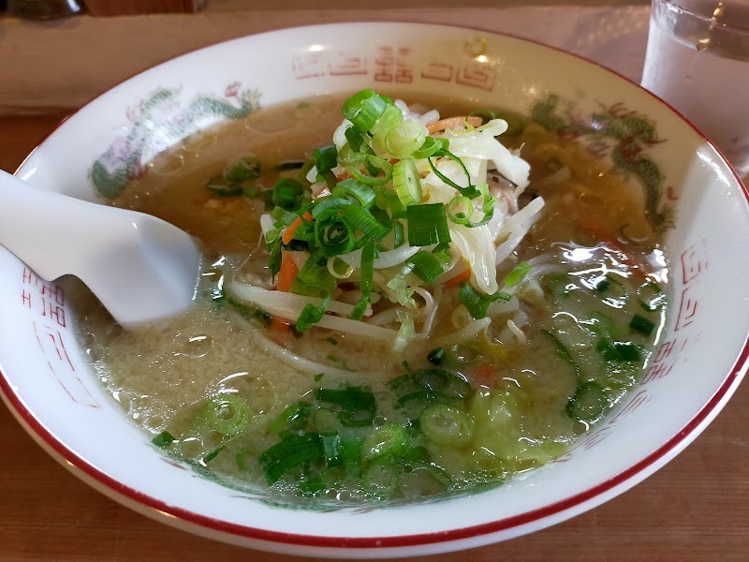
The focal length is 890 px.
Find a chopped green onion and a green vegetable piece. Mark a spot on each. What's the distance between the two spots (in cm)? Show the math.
Chopped green onion: at (365, 282), depth ≈ 25.6 cm
Green vegetable piece: at (290, 455), depth ≈ 23.6 cm
Difference across the image ≈ 5.0 cm
Depth difference = 25.6 - 23.6 = 2.0 cm
Total distance = sqrt(difference across the image^2 + depth difference^2) = sqrt(5.0^2 + 2.0^2) = 5.4 cm
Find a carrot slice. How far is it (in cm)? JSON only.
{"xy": [453, 124], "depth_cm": 29.7}
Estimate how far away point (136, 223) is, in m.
0.265
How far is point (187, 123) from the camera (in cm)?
33.2
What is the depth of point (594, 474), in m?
0.206
